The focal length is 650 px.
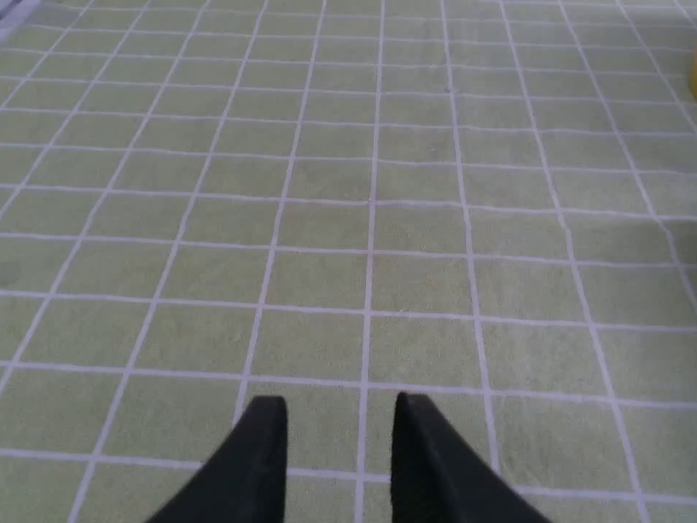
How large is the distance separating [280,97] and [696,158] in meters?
0.25

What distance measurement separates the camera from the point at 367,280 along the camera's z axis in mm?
310

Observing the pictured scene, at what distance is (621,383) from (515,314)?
0.05m

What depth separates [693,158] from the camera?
1.281 feet

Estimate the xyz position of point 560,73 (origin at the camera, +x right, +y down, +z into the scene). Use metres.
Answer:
(0.147, -0.130, 0.466)

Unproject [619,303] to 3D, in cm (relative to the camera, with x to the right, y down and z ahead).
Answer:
(12.2, 1.9, 30.3)

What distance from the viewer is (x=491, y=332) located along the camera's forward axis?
28.9 cm

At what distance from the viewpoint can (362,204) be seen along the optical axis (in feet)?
1.16

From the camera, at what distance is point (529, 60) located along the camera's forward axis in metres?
0.48

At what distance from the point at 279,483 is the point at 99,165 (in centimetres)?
31.6

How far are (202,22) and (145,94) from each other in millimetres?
119

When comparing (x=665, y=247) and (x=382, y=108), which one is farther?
(x=382, y=108)

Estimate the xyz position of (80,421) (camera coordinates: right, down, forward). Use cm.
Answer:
(-10.3, 6.2, 24.8)

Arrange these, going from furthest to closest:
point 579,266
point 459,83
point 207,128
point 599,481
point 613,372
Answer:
point 459,83, point 207,128, point 579,266, point 613,372, point 599,481

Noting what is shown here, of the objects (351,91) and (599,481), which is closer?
(599,481)

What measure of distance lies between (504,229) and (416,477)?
26.0cm

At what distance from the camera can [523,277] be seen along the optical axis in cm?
31.3

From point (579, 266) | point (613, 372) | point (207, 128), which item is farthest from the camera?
point (207, 128)

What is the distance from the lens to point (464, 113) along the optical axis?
1.390 feet

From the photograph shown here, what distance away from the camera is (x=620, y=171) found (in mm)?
379

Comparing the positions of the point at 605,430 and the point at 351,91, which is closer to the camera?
the point at 605,430

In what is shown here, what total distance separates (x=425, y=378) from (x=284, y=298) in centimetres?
7.4

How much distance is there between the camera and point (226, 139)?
0.40m
